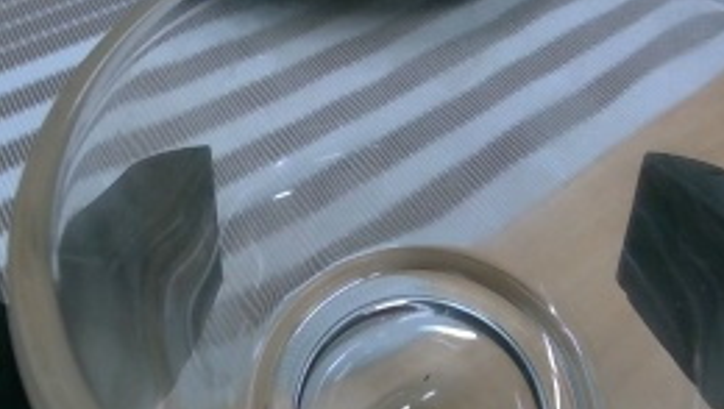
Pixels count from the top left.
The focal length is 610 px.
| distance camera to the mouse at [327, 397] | mouse not visible |
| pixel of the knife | not found |
